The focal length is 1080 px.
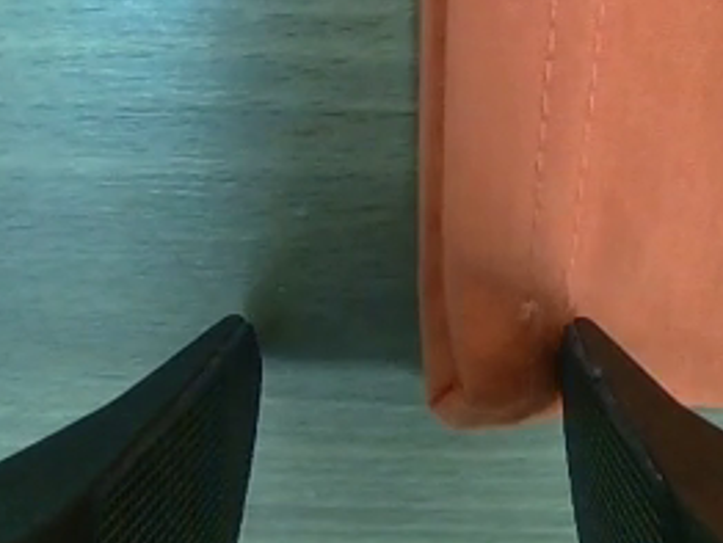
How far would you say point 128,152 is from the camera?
142mm

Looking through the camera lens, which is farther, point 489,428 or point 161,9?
point 489,428

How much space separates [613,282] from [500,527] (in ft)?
0.164

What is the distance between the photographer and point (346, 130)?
0.137m

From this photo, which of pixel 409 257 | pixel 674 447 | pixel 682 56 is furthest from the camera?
pixel 409 257

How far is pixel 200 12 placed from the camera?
130mm

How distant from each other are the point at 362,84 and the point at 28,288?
0.188ft

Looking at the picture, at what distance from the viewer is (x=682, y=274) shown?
0.473 feet

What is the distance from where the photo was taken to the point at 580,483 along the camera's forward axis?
12.3cm

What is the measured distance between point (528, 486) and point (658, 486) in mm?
84

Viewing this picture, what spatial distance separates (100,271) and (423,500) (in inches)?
2.41

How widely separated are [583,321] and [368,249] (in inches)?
1.20

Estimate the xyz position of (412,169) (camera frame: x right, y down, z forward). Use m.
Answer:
(0.007, -0.013, 0.140)

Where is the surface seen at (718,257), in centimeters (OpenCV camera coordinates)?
(4.8, -0.2, 14.2)

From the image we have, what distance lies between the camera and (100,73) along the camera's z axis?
0.446 ft

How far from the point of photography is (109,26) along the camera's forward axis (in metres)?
0.132

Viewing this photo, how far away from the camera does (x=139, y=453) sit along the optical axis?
98 millimetres

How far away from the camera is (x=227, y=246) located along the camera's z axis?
14.9 cm

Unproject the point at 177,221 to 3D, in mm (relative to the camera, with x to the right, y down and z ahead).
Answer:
(-24, -7, 147)

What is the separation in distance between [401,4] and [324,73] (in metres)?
0.013

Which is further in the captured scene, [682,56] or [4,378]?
[4,378]

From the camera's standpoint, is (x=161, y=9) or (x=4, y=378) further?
(x=4, y=378)

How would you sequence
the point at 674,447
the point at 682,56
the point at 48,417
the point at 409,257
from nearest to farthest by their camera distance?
1. the point at 674,447
2. the point at 682,56
3. the point at 409,257
4. the point at 48,417
